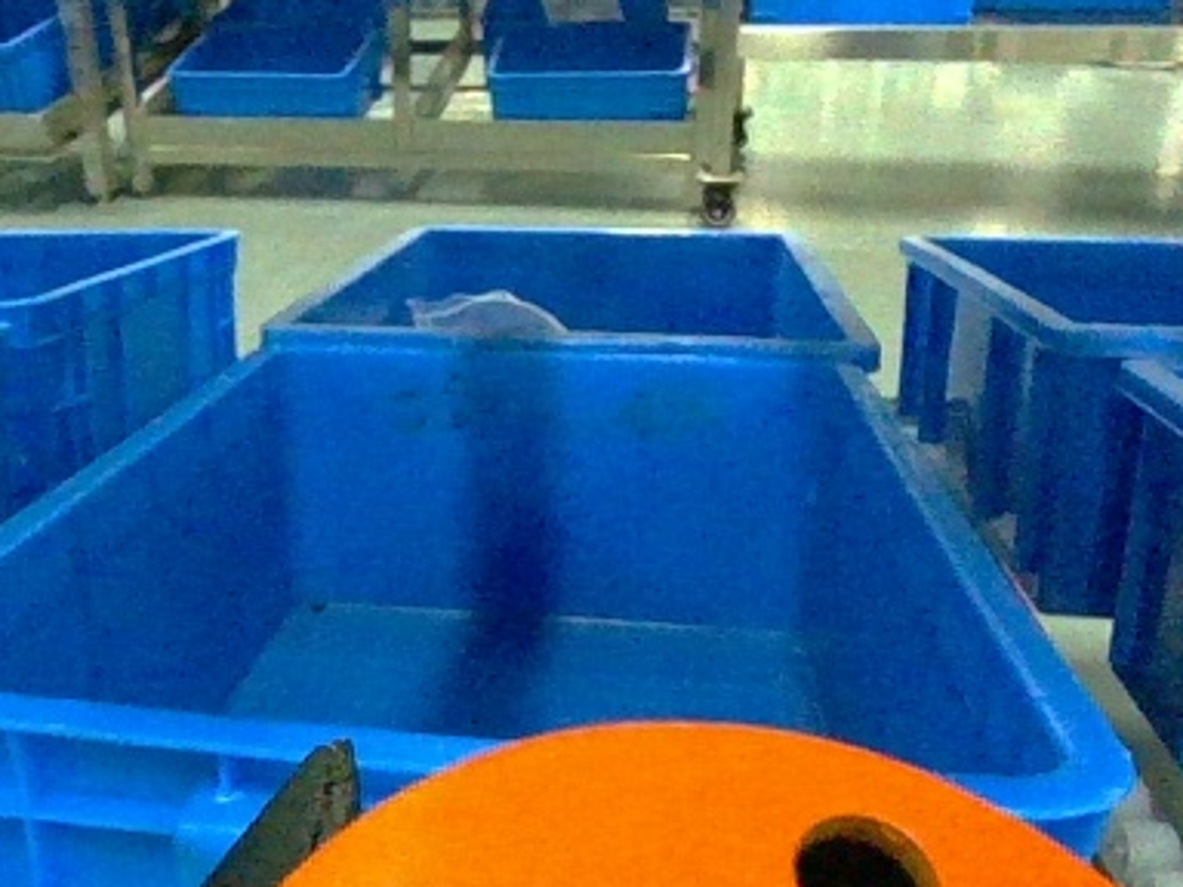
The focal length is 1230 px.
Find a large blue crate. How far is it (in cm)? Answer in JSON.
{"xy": [623, 287], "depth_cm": 108.7}
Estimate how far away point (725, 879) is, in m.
0.07
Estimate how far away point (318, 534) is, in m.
0.71
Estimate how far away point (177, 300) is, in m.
1.02
